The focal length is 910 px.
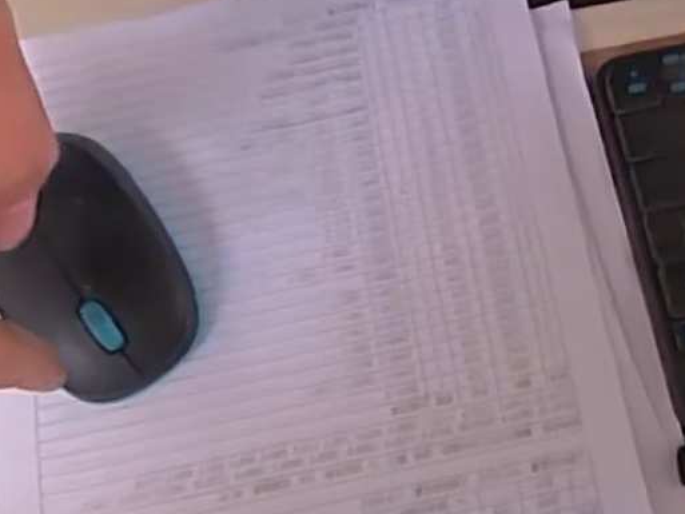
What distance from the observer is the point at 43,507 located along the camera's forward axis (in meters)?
0.320

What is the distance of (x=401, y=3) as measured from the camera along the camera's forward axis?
348 mm

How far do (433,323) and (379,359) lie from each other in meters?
0.022

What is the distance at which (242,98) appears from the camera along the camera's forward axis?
0.353 meters

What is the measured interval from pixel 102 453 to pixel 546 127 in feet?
0.624

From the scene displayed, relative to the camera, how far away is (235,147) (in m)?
0.345

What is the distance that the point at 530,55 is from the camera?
0.332 meters

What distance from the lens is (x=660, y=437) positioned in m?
0.289

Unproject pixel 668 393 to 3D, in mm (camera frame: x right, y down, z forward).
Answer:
(109, 46, 292)

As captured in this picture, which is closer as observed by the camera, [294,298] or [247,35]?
[294,298]

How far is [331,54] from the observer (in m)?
0.347

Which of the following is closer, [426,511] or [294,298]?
[426,511]

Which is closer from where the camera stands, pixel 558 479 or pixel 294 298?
pixel 558 479

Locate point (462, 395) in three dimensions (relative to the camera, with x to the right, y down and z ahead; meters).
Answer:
(0.041, 0.047, 0.302)

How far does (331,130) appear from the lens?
33.9cm

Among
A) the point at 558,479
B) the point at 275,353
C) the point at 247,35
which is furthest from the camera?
the point at 247,35

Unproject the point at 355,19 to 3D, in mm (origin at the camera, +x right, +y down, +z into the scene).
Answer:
(6, -89, 348)

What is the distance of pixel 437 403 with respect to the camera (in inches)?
11.95

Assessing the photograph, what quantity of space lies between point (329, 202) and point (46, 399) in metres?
0.117

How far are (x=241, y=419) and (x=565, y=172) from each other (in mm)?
141

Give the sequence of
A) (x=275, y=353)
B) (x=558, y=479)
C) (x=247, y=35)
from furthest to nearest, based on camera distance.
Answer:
(x=247, y=35) → (x=275, y=353) → (x=558, y=479)

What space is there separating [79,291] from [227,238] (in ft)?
0.174

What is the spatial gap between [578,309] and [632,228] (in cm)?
3.3
